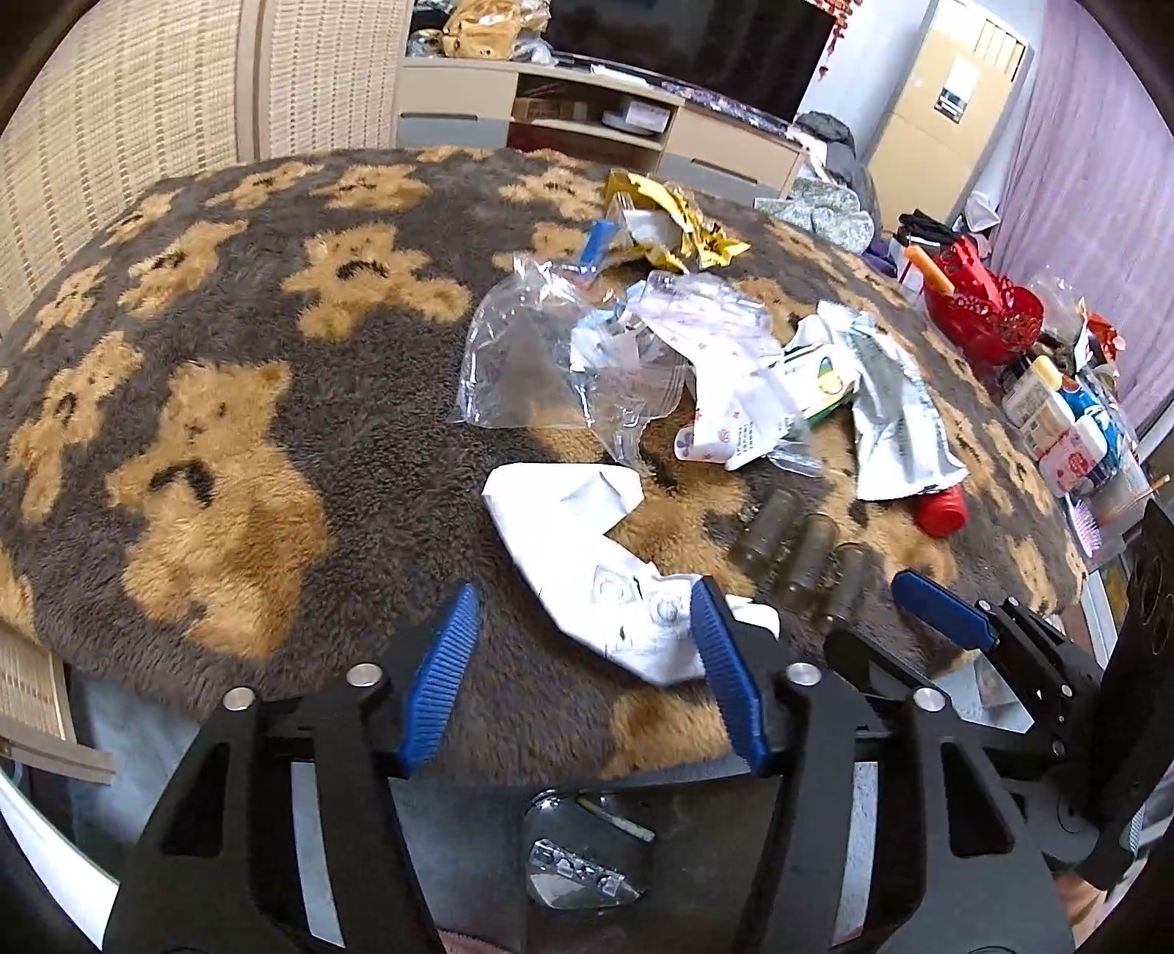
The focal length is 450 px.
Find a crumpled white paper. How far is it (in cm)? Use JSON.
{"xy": [587, 558], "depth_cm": 13.0}
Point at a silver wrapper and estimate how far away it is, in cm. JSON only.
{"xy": [894, 412], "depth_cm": 20.7}
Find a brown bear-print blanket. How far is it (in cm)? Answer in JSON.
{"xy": [219, 455], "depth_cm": 13.5}
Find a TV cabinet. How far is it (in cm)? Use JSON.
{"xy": [587, 117], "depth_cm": 121.4}
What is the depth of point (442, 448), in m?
0.16
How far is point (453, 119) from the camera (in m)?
1.05
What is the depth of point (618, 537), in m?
0.16
